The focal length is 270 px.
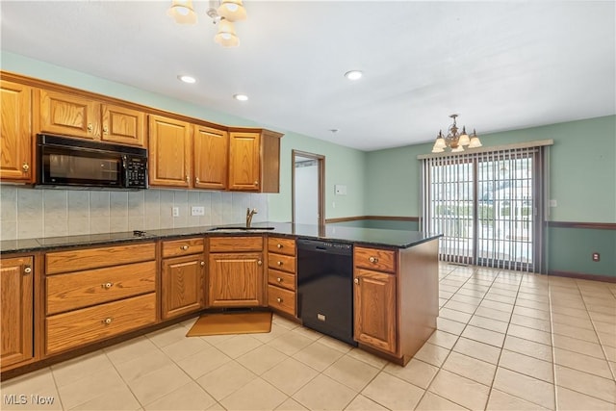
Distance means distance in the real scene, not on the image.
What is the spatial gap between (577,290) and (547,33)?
3383 millimetres

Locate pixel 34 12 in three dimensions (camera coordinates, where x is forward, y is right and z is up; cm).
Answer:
(174, -177, 125)

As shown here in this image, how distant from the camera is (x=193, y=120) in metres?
2.98

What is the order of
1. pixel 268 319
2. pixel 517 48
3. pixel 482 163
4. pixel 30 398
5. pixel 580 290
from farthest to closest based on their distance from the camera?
pixel 482 163 → pixel 580 290 → pixel 268 319 → pixel 517 48 → pixel 30 398

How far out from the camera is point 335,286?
7.61 ft

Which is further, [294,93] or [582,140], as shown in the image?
[582,140]

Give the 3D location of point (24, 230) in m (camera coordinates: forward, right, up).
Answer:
(2.21, -2.33, -0.21)

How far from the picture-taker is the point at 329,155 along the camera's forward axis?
541 centimetres

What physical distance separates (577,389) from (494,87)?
2.67 meters

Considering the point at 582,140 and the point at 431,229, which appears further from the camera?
the point at 431,229

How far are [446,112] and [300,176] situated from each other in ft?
11.1

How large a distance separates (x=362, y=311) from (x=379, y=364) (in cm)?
38

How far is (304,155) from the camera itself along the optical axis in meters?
4.88

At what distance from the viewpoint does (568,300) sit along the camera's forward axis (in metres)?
3.18

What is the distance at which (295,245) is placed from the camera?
8.59ft

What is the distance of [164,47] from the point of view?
7.00 feet

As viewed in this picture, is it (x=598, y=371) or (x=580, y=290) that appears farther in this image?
(x=580, y=290)

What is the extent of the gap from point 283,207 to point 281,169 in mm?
605

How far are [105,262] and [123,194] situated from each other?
86 cm

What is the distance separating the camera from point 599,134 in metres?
3.86

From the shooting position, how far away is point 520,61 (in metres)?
2.33

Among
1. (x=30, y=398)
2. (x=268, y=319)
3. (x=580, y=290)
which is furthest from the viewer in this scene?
(x=580, y=290)

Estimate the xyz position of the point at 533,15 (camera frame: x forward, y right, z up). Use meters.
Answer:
(1.77, 1.48, 1.24)
